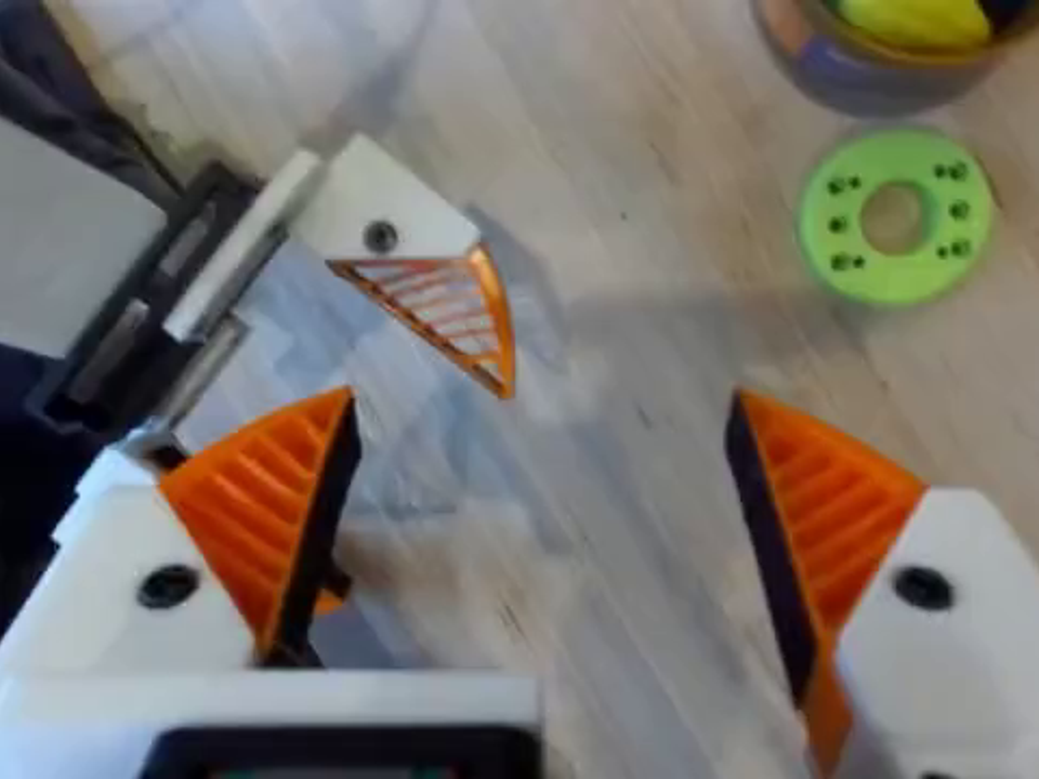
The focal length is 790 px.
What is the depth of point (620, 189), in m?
0.418
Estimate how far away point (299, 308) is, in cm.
44.4
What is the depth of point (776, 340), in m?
0.422
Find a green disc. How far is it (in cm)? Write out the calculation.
Position in the image: (912, 159)
Opposite edges: (799, 218), (992, 218)
Size in the image = 992 - 799 = 193 px
Physical size ~ 9.2 cm
Distance from the camera = focal length * physical size / size in the image = 790 * 9.2 / 193 = 37.7 cm
